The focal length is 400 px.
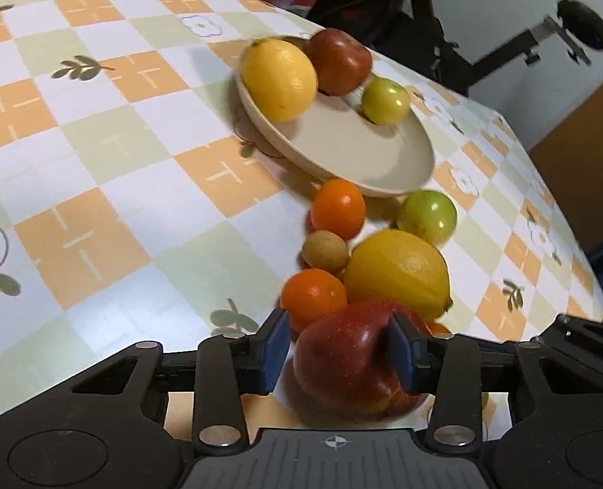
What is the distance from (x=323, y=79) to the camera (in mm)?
334

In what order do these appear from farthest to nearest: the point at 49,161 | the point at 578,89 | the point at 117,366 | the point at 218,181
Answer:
1. the point at 578,89
2. the point at 218,181
3. the point at 49,161
4. the point at 117,366

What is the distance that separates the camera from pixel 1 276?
149 mm

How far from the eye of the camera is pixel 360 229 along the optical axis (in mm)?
252

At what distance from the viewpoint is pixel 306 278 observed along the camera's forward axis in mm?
205

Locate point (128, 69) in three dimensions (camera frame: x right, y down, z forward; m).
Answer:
(-0.133, -0.129, 0.259)

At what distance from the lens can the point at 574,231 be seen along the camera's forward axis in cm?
83.4

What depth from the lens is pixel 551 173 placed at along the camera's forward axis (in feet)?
2.708

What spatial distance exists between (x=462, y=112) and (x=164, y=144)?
463 mm

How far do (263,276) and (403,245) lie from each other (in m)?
0.080

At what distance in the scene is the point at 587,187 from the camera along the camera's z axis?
2.539 ft

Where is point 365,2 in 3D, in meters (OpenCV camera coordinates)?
(0.209, -0.845, 1.197)

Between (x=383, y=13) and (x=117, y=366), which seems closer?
(x=117, y=366)

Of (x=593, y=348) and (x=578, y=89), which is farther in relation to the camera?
(x=578, y=89)

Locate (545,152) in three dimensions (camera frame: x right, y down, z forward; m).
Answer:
(0.589, -0.220, 0.818)

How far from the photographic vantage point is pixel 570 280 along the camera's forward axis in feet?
1.362

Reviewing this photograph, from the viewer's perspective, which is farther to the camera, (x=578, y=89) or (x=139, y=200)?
(x=578, y=89)

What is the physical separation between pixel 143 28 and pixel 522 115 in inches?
56.57

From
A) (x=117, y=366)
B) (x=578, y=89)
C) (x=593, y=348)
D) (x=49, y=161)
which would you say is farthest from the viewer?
(x=578, y=89)

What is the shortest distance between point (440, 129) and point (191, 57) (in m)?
0.309

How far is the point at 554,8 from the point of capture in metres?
1.023

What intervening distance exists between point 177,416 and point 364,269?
0.399 ft

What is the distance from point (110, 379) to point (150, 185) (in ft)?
0.516
